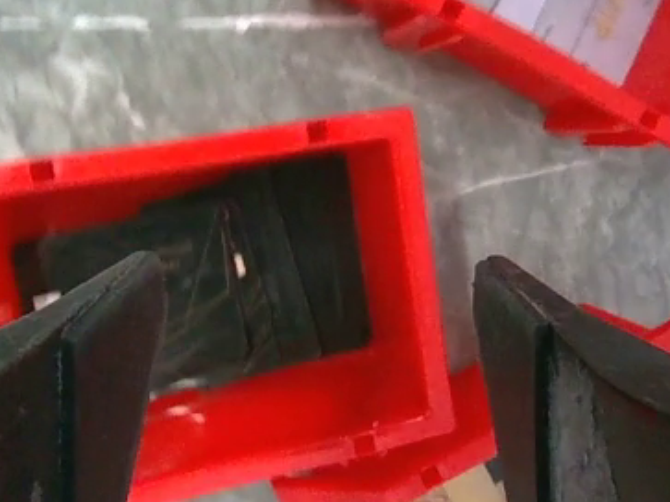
1. Okay, the surface at (161, 227) versus the surface at (41, 425): which one's closer to the camera? Tell me briefly.
The surface at (41, 425) is nearer the lens.
2. Work out how far the surface at (382, 384) is from the camera's viewpoint. Tell me briefly.
30.4 centimeters, roughly.
3. At what distance from the camera does the surface at (323, 275) appear? Tell me briefly.
Roughly 31.7 centimeters.
4. Tell me the distance between the camera and the surface at (643, 32). Tell me briefly.
The surface at (643, 32) sits about 33.8 centimeters away.
5. Along the viewing direction, how far away is the surface at (32, 272)? Tell me briefly.
Roughly 29.5 centimeters.
6. From this vantage point, how far off is the surface at (645, 366)? Tell me briefly.
About 8.4 centimeters.
